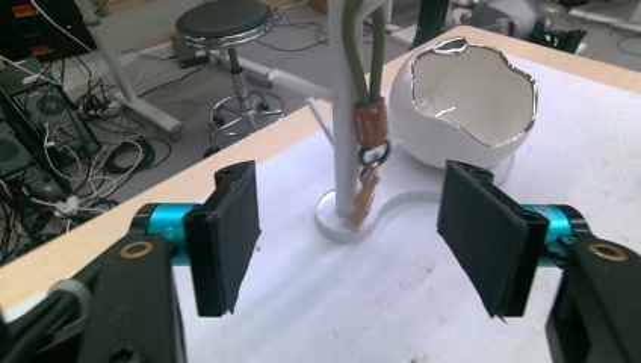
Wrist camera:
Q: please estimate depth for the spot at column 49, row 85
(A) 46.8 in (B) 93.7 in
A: A
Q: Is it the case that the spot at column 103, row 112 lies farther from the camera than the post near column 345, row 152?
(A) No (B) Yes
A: B
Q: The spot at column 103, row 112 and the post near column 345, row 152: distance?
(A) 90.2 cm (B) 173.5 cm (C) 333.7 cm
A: B
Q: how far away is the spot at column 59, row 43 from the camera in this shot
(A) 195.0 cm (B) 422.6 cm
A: A
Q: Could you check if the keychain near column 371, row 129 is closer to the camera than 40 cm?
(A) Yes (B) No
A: A
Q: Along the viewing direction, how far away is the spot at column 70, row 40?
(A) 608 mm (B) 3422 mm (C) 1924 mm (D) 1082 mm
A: C
